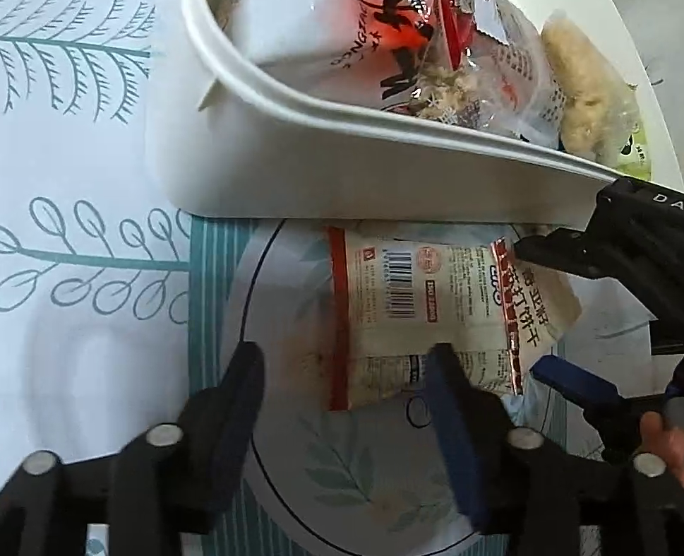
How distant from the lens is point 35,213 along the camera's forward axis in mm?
111

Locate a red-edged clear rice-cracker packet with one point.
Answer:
[412, 310]

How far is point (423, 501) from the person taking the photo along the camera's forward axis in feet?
0.575

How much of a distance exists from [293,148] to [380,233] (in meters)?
0.095

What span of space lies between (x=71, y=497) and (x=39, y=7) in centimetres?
16.6

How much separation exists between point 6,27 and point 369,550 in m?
0.252

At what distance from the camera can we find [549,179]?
123 mm

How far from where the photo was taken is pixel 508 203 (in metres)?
0.165

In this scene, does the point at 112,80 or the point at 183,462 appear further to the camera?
the point at 112,80

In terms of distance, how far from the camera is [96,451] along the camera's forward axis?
4.37 inches

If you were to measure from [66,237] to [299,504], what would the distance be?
0.122 m

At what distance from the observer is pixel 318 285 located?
163mm

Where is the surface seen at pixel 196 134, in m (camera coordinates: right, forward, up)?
(-0.030, 0.084, 0.029)

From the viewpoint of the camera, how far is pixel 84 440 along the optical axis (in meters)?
0.110

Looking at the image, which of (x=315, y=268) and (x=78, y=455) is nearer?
(x=78, y=455)

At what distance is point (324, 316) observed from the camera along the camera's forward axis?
16.3cm

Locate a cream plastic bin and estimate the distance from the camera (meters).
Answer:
(376, 162), 0.095 meters

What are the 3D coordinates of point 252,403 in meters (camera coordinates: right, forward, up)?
(-0.022, 0.103, -0.031)

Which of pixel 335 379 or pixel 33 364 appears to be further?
pixel 335 379
